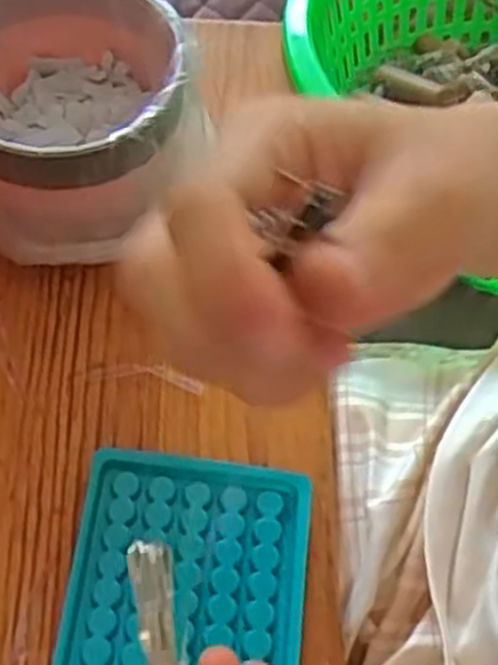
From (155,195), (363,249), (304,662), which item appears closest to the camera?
(363,249)

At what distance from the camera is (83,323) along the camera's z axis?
1.371 feet

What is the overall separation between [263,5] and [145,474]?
41.7 cm

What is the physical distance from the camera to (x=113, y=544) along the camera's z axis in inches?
14.28

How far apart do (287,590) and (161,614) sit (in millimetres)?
165

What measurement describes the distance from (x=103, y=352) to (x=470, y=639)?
0.659 feet

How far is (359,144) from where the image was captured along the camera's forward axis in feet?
0.631

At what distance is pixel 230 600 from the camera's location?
0.358 m

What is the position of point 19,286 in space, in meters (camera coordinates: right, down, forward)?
(-0.113, -0.023, 0.422)

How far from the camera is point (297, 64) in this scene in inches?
19.89

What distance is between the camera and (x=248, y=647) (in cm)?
34.9

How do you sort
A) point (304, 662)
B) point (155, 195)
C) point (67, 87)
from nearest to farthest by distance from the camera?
point (304, 662)
point (155, 195)
point (67, 87)

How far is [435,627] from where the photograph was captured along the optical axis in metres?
0.373

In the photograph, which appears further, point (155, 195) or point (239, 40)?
point (239, 40)

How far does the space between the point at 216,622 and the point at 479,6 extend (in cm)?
49.1

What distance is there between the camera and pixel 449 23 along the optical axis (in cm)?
64.7

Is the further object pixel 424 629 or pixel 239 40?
pixel 239 40

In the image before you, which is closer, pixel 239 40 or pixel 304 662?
pixel 304 662

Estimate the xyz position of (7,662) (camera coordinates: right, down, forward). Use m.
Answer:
(-0.095, 0.129, 0.340)

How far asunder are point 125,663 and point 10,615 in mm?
50

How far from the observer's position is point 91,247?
0.415 meters

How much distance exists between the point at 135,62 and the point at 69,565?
252mm

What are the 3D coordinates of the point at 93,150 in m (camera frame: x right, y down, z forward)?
(-0.066, -0.077, 0.362)
